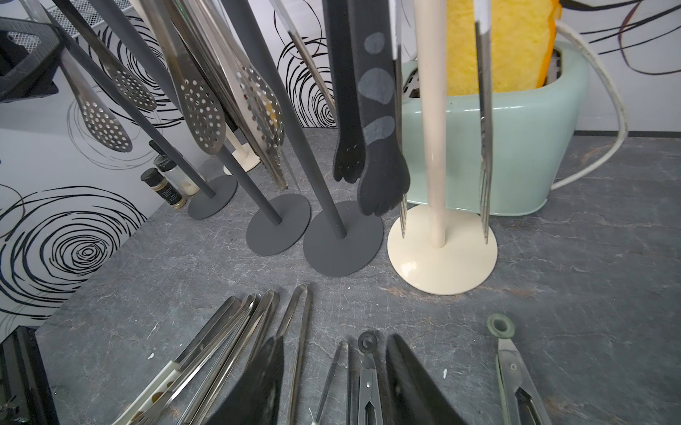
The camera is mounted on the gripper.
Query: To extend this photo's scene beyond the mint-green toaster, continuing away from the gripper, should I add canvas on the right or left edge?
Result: Right.
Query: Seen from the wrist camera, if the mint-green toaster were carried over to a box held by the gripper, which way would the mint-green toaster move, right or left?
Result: Left.
